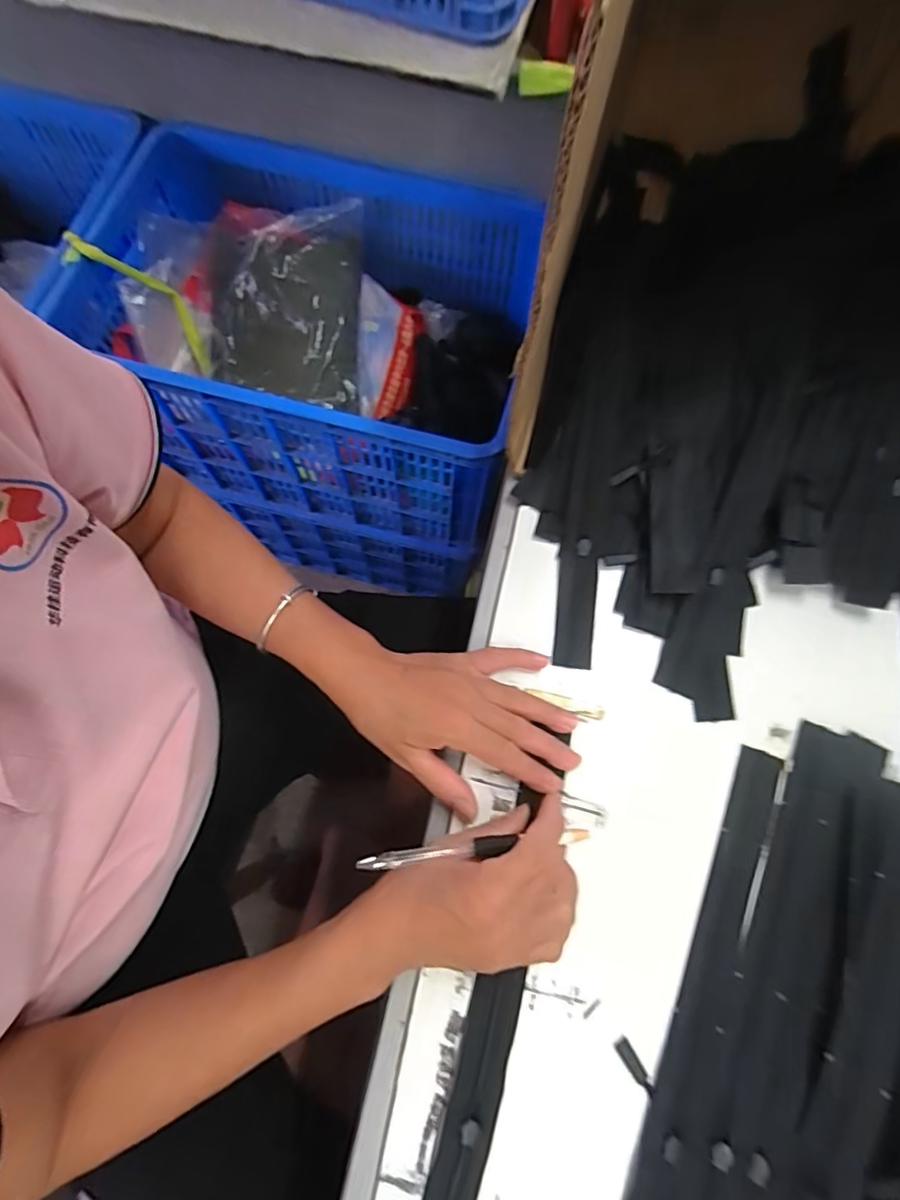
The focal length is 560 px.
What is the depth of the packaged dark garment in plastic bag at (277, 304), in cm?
81.1
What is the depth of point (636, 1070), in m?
0.340
